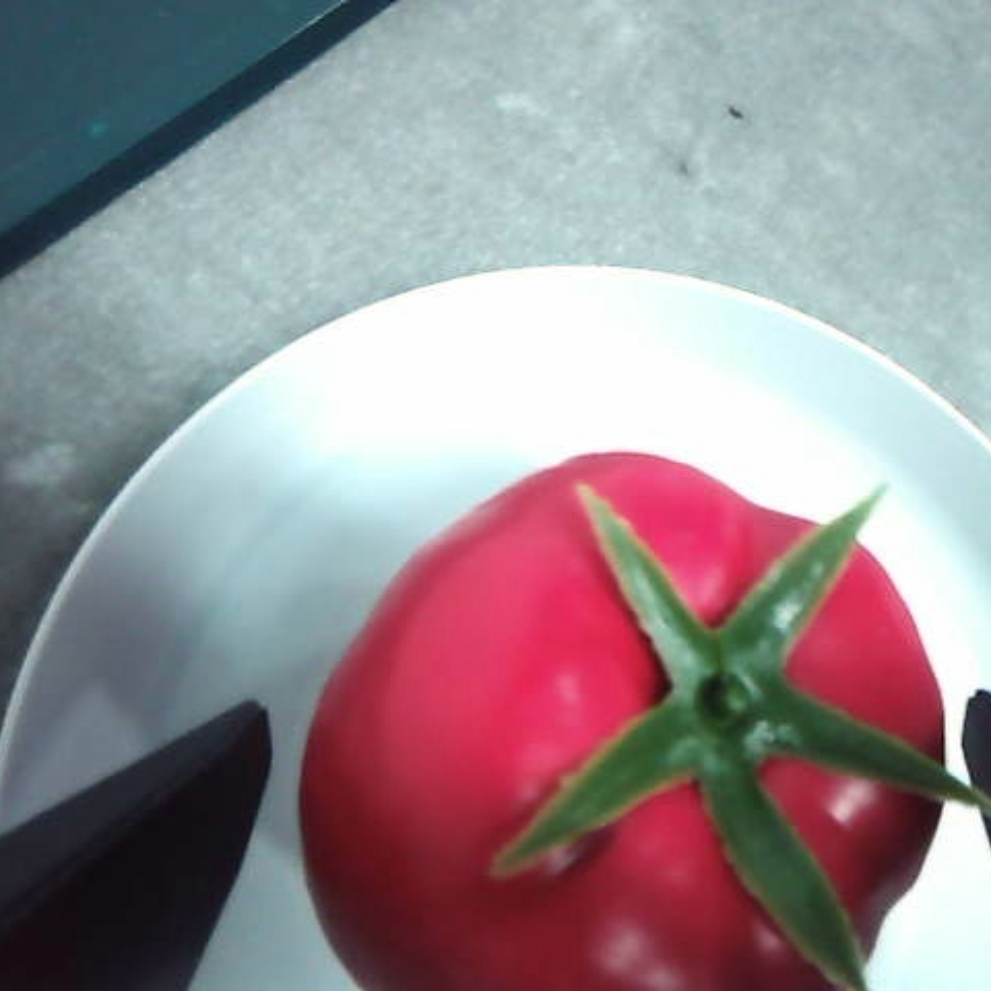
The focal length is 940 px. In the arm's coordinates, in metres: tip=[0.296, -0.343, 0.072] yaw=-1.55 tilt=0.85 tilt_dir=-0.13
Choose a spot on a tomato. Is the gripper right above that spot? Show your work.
Tomato: pixel (599, 740)
Spot straight below the gripper: (628, 721)
Offset right in the image ≈ -0.007 m
Offset up in the image ≈ -0.009 m
Image right, in the arm's axes = (cos(yaw), sin(yaw)) = (cos(-1.55), sin(-1.55)) = (0.021, -1.000)
Image up, in the arm's axes = (-sin(yaw), cos(yaw)) = (1.000, 0.021)
Move = offset right × image right + offset up × image up = -0.007 × (0.021, -1.000) + (-0.009) × (1.000, 0.021) = (-0.009, 0.007) m
New position = tip + move = (0.296, -0.343) + (-0.009, 0.007) = (0.287, -0.336) m
Length of the move = √((-0.009)² + 0.007²) = 0.011 m
Lined up (within 0.02 m)? 0.011 < 0.02, so yes
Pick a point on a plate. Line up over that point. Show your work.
Plate: pixel (356, 411)
Spot straight below the gripper: (628, 721)
Offset right in the image ≈ -0.045 m
Offset up in the image ≈ 0.062 m
Image right, in the arm's axes = (cos(yaw), sin(yaw)) = (cos(-1.55), sin(-1.55)) = (0.021, -1.000)
Image up, in the arm's axes = (-sin(yaw), cos(yaw)) = (1.000, 0.021)
Move = offset right × image right + offset up × image up = -0.045 × (0.021, -1.000) + 0.062 × (1.000, 0.021) = (0.061, 0.046) m
New position = tip + move = (0.296, -0.343) + (0.061, 0.046) = (0.357, -0.297) m
Length of the move = √(0.061² + 0.046²) = 0.076 m
Already lined up (within 0.02 m)? 0.076 ≥ 0.02, so no
